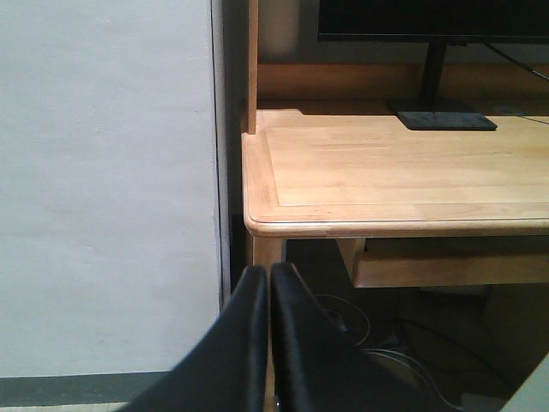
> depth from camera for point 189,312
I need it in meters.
approx. 0.95 meters
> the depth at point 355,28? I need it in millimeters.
approx. 774 millimeters
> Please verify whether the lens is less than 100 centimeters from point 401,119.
yes
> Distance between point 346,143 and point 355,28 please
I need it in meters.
approx. 0.21 meters
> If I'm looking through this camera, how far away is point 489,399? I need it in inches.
approx. 44 inches
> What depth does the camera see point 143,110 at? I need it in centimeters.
approx. 73 centimeters
